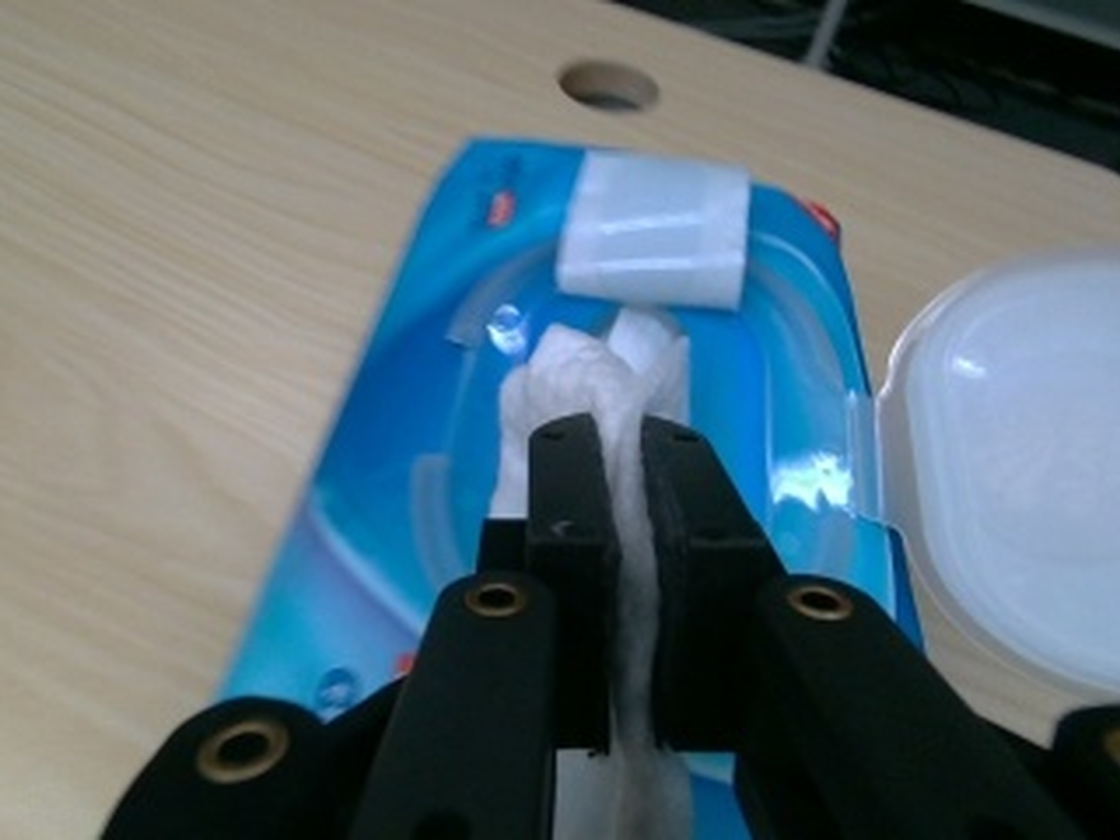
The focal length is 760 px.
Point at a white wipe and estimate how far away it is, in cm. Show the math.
Position in the image: (656, 211)
Endpoints: (569, 221), (743, 241)
Apparent span = sqrt((743 - 569)^2 + (241 - 221)^2) = 175 px
True span: about 3.8 cm
Distance = focal length * true span / apparent span = 760 * 3.8 / 175 = 16.5 cm
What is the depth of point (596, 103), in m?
0.35
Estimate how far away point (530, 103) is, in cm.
34.8
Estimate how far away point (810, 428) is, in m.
0.15
